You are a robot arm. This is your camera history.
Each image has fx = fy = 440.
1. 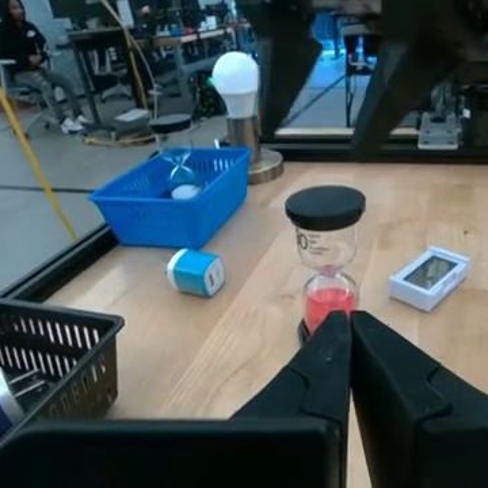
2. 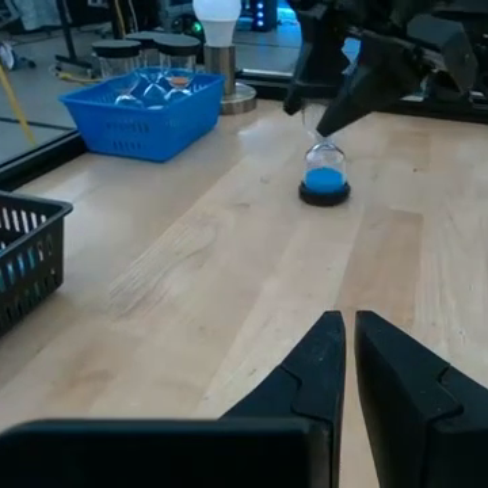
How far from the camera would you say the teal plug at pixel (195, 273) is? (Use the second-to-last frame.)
Maybe 333 millimetres.
